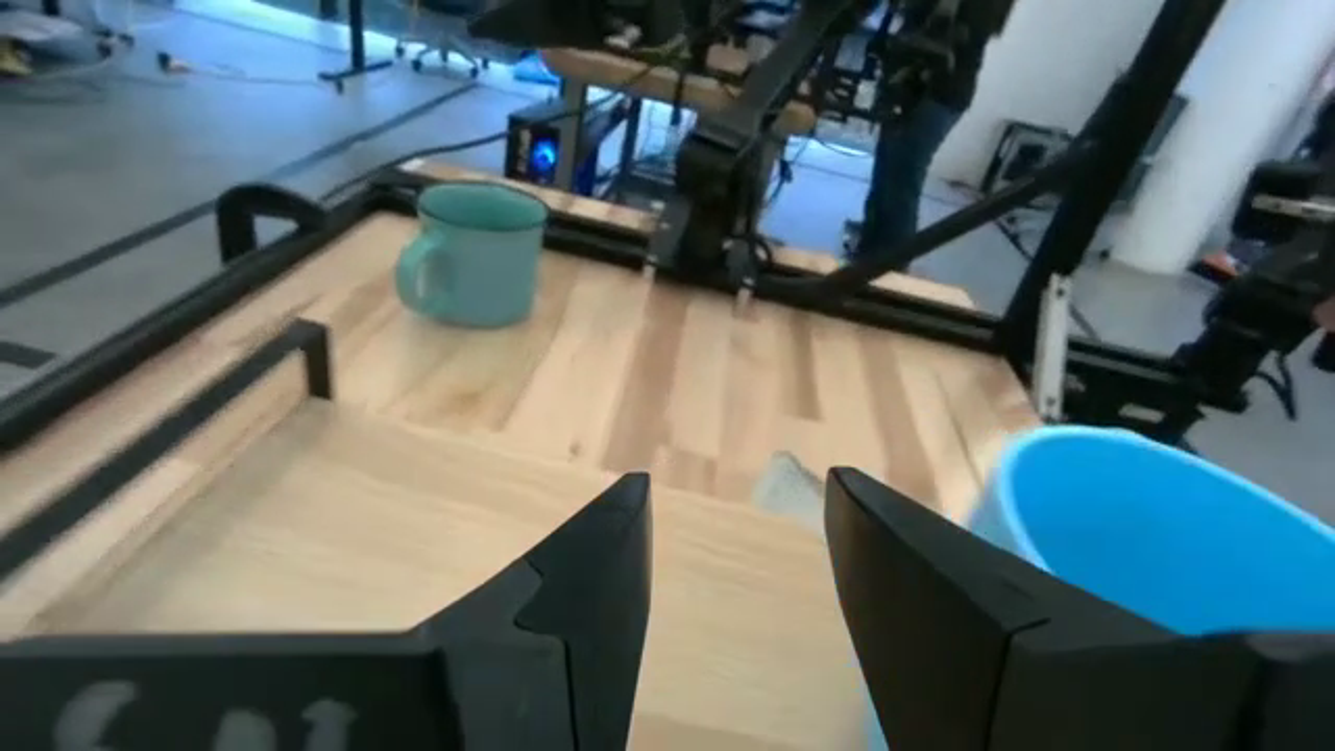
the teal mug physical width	101 millimeters
